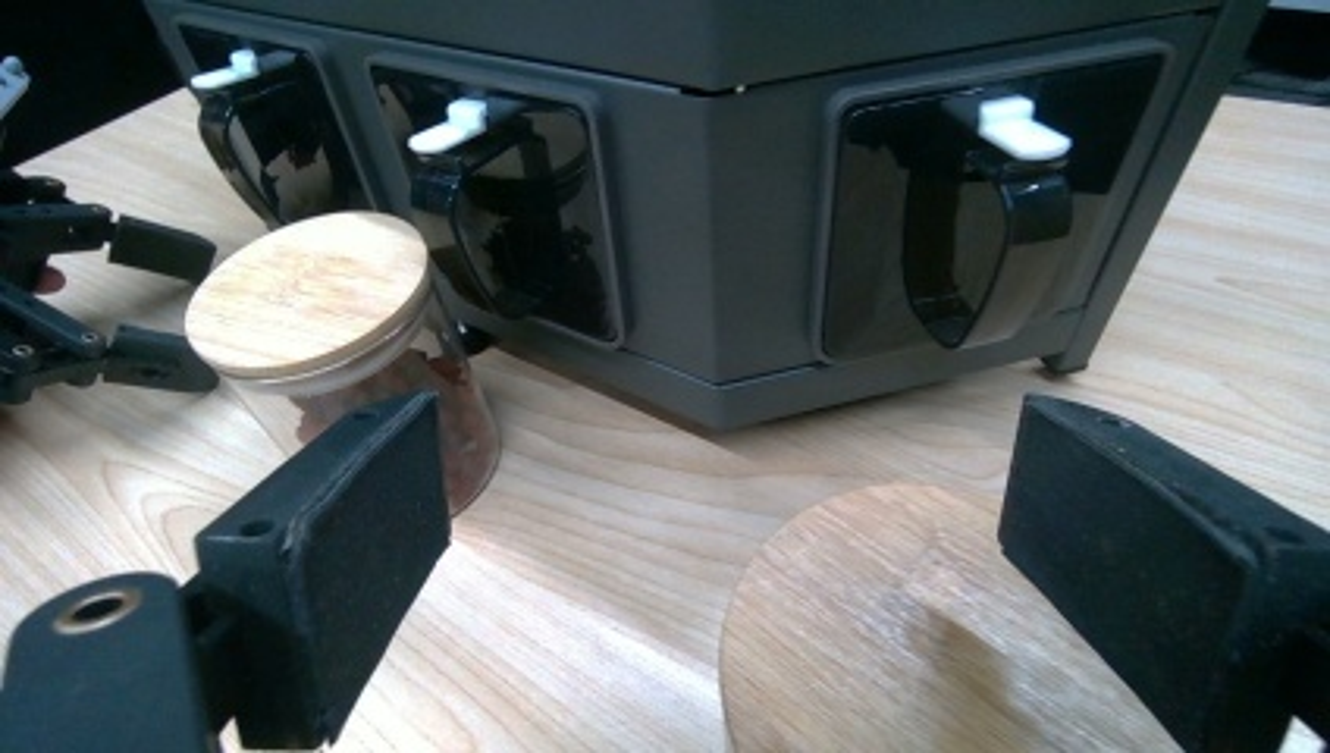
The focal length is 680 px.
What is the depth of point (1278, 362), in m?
0.247
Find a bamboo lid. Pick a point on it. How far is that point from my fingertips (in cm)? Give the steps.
Where the fingertips would meet: pixel (717, 415), depth ≈ 11.2 cm
Bamboo lid: pixel (321, 290), depth ≈ 18.8 cm
Forward = object depth − fingertip depth = 18.8 − 11.2 = 7.6 cm
Right of the fingertips ≈ -10.4 cm
Down from the fingertips ≈ -3.0 cm
Distance = √(forward² + right² + down²) = √(7.6² + (-10.4)² + (-3.0)²) = 13.2 cm
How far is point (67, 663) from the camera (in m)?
0.052
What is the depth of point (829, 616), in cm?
11.1
